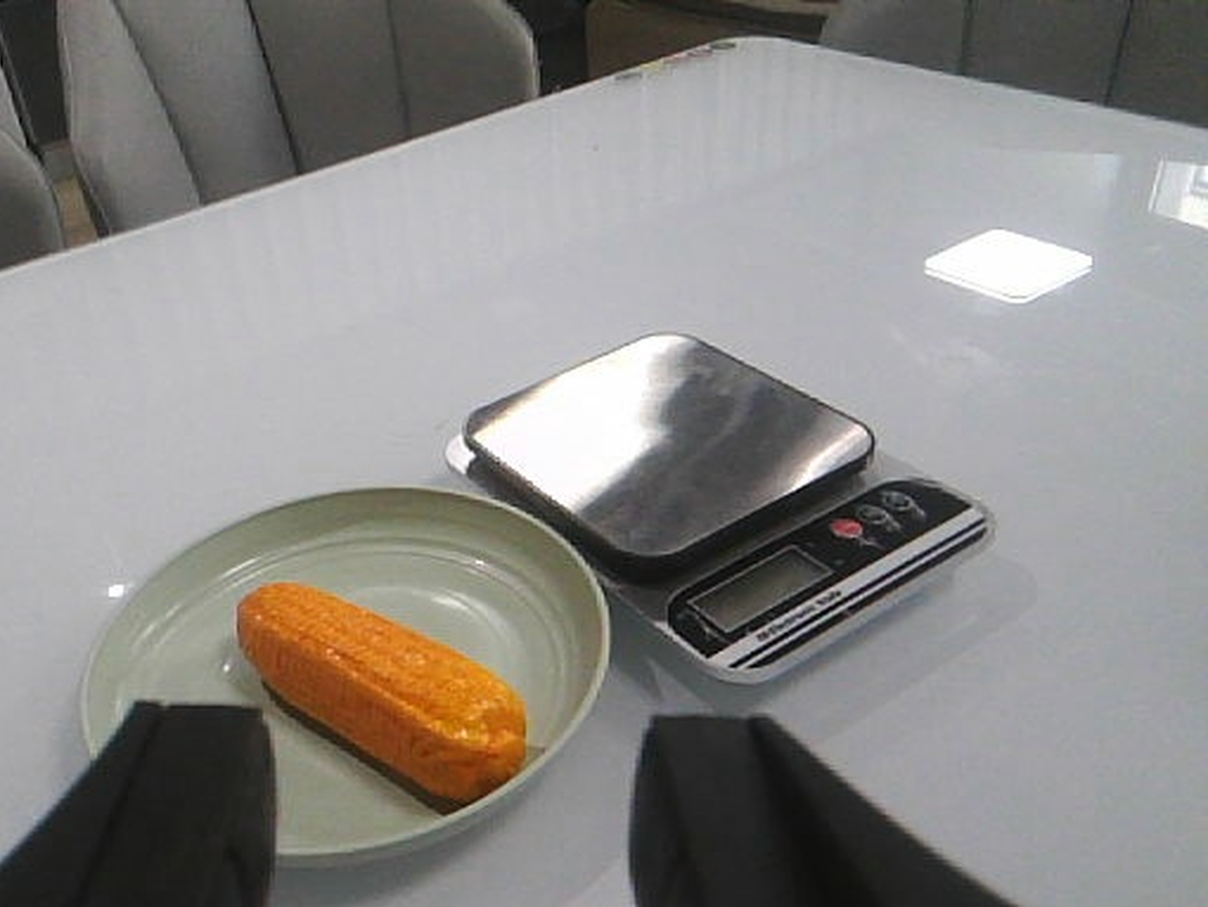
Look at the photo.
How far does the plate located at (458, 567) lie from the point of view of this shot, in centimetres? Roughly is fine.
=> about 50 cm
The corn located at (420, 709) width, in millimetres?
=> about 46 mm
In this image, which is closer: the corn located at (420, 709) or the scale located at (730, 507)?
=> the corn
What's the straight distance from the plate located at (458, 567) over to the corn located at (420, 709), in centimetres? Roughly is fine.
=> about 12 cm
